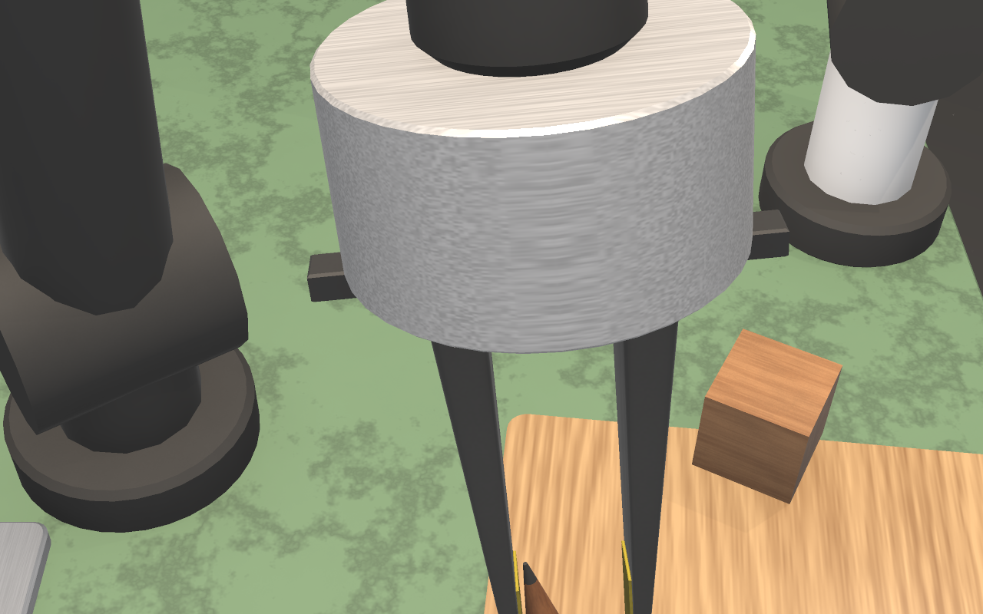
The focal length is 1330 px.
* **the block @ (x=765, y=414) distance from pixel (x=665, y=157):** 51 cm
* **farther object (pixel (x=537, y=463) | pixel (x=665, y=157)):** pixel (x=537, y=463)
* **pixel (x=249, y=279) vs the block @ (x=765, y=414) closest:** the block @ (x=765, y=414)
* **farther object (pixel (x=131, y=427) | pixel (x=682, y=133)):** pixel (x=131, y=427)
